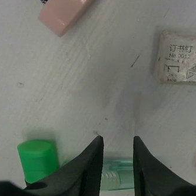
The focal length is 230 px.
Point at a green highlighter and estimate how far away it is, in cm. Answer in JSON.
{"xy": [113, 173], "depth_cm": 18.1}
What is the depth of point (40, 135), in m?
0.18
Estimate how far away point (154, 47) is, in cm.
14.9
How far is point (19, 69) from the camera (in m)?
0.16
